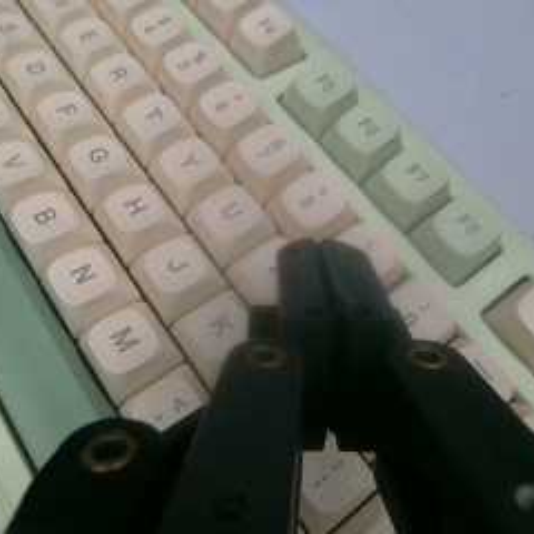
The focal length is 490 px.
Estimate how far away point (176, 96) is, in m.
0.140
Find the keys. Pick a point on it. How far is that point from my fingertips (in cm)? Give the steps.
Where the fingertips would meet: pixel (315, 295), depth: about 11.2 cm
Keys: pixel (174, 272), depth: about 11.3 cm
Ahead = object depth - fingertip depth = 11.3 - 11.2 = 0.1 cm
Right of the fingertips: about -3.3 cm
Down from the fingertips: about -0.5 cm
Straight-line distance = sqrt(ahead^2 + right^2 + down^2) = sqrt(0.1^2 + (-3.3)^2 + (-0.5)^2) = 3.3 cm
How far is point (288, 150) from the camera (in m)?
0.129
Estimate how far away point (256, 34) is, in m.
0.147
